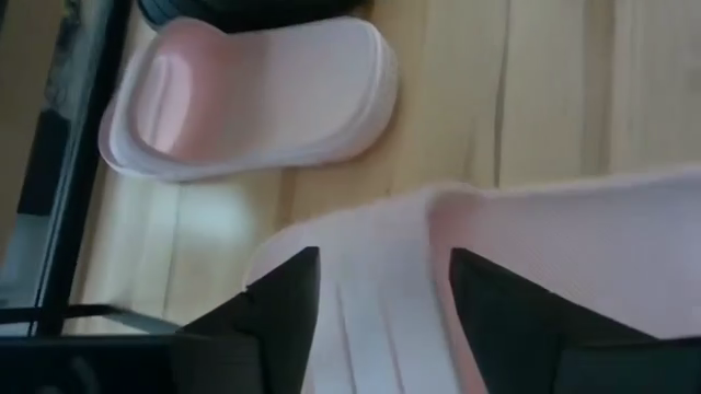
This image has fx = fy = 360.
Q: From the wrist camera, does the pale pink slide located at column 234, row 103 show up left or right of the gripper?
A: Left!
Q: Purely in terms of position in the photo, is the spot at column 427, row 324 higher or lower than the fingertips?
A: In the photo, the spot at column 427, row 324 appears lower than the fingertips.
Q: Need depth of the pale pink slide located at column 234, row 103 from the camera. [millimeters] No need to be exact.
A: It's about 252 mm away.
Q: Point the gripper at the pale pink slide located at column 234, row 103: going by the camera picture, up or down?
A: Up from the camera's view.
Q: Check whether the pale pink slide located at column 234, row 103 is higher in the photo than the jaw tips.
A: Yes.
